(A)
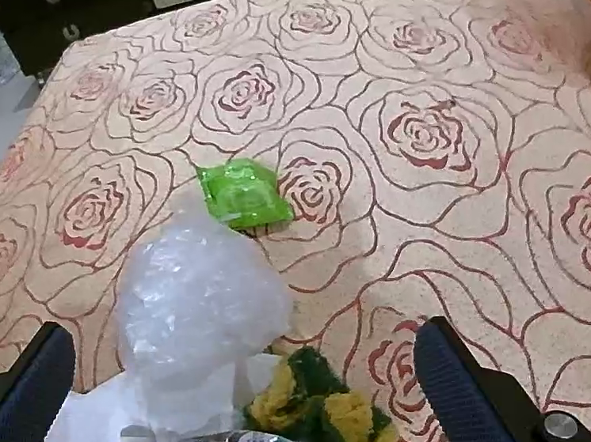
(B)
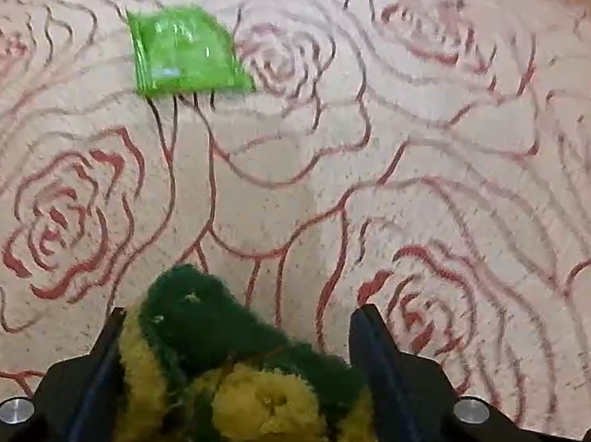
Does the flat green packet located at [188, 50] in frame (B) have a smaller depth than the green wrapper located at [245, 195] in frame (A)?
yes
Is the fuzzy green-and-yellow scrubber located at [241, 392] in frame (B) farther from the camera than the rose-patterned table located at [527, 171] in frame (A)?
no
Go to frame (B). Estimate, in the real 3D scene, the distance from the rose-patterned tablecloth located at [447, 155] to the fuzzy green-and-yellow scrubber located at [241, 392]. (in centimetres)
14.2
